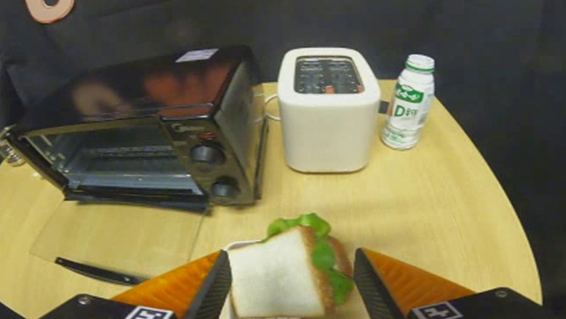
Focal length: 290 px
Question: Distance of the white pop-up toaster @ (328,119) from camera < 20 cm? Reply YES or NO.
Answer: NO

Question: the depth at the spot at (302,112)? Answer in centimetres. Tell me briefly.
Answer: About 30.8 cm.

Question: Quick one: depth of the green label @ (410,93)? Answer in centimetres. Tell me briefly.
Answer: Looks like 34.0 cm.

